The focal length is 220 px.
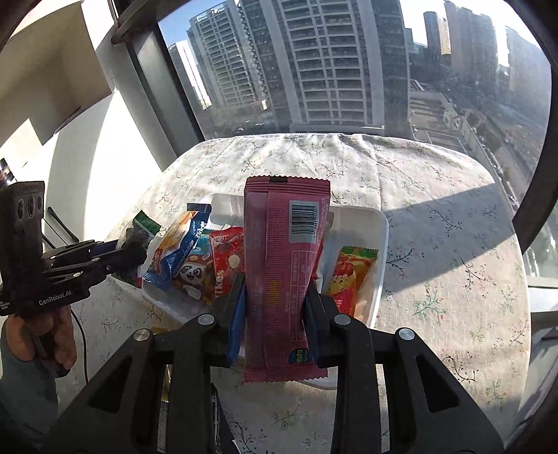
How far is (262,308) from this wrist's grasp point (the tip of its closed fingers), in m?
0.029

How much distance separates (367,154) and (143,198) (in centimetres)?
52.0

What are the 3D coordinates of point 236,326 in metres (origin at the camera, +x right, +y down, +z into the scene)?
(-0.015, 0.043, 0.083)

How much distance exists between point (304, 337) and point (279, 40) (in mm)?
547

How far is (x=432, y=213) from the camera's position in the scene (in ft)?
0.797

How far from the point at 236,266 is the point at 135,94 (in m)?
0.640

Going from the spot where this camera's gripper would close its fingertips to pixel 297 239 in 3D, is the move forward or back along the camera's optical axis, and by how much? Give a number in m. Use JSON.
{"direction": "back", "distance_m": 0.024}

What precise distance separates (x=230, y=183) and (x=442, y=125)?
49.7cm

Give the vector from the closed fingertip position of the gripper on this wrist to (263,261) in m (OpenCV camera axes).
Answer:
(-0.006, -0.019, -0.025)

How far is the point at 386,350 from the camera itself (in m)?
0.064

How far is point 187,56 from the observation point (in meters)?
0.453

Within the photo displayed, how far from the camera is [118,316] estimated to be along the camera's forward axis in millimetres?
252

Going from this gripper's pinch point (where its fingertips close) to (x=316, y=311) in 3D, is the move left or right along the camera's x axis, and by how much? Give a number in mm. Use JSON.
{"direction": "right", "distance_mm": 18}

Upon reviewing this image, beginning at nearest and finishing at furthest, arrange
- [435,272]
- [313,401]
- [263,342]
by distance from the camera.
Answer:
[263,342]
[313,401]
[435,272]

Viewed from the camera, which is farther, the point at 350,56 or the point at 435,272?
the point at 350,56

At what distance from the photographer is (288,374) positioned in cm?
10.1

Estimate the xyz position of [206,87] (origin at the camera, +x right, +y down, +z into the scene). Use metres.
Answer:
(-0.197, -0.409, 0.528)

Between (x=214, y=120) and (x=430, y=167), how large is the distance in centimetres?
60.9

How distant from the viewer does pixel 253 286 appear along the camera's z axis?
104 millimetres

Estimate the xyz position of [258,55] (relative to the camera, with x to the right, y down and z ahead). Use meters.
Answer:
(-0.033, -0.413, 0.408)

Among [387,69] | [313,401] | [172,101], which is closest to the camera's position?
[313,401]

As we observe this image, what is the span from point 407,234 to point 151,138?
710 millimetres

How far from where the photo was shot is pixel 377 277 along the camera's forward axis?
0.181 meters

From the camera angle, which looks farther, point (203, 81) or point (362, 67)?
point (203, 81)

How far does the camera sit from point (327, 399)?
0.464ft

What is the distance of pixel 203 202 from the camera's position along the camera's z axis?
1.267ft

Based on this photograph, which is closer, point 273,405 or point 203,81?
point 273,405
